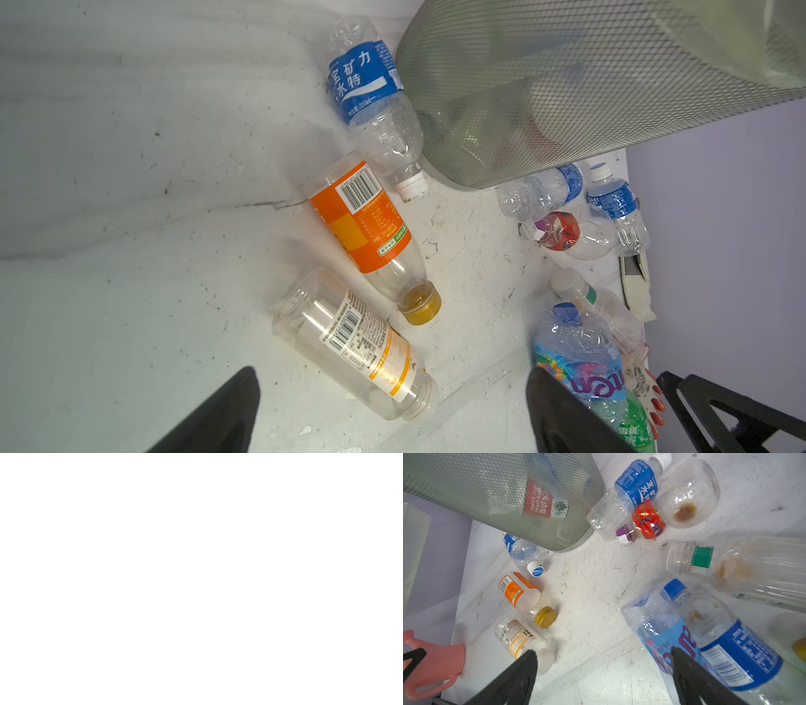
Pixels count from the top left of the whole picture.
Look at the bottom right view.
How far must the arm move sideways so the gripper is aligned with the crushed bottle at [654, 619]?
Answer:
5.2 cm to the right.
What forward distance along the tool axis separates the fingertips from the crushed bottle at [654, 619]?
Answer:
4.3 cm.
